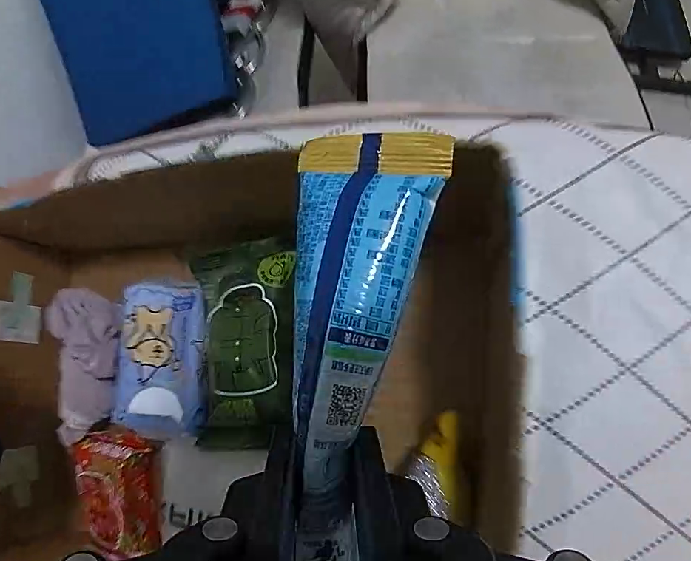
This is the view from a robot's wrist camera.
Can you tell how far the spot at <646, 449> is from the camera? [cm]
22.5 cm
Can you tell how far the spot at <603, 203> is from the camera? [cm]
25.9 cm
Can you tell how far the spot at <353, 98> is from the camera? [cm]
73.8 cm
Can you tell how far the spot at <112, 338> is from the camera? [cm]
28.9 cm
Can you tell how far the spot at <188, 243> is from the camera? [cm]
30.7 cm
